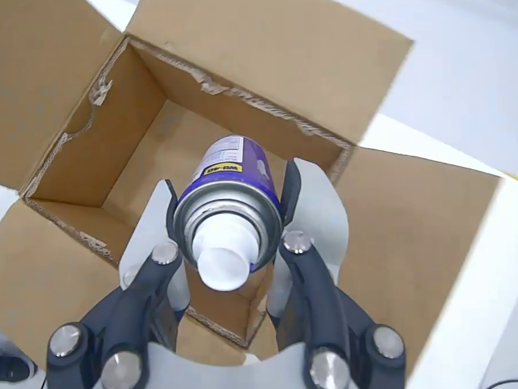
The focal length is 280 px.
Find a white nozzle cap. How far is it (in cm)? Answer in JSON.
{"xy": [225, 246], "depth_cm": 8.6}
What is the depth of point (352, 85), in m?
0.281
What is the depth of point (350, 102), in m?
0.282
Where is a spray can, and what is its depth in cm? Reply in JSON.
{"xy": [228, 223], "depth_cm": 9.1}
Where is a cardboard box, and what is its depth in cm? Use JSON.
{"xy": [40, 100], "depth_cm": 29.5}
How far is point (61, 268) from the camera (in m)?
0.282
